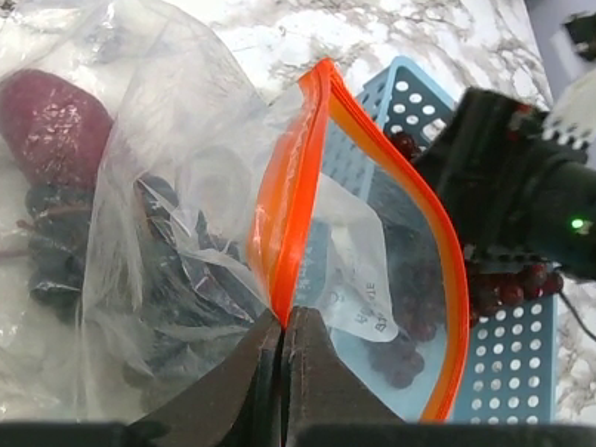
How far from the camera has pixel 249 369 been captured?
0.324 feet

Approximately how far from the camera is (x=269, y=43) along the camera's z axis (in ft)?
1.454

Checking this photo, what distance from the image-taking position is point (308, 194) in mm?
136

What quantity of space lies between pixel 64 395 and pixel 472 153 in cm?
24.2

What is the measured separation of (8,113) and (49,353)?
0.112 meters

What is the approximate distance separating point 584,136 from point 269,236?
0.277 metres

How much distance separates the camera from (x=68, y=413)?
271mm

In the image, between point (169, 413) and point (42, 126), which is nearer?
point (169, 413)

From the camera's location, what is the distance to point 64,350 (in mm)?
278

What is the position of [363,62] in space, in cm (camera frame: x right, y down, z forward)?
(5.7, -14.0, 51.1)

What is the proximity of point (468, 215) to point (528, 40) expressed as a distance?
524mm

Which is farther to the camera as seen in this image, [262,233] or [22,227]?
[22,227]

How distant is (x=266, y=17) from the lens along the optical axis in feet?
1.473

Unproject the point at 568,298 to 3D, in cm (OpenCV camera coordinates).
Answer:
(30.1, 8.3, 63.0)

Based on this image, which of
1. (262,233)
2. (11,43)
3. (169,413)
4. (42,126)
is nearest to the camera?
(169,413)

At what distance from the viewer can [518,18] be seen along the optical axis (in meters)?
0.753

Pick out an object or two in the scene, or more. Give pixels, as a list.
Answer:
- zip-top bag [133, 79]

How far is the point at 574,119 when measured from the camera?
12.88 inches
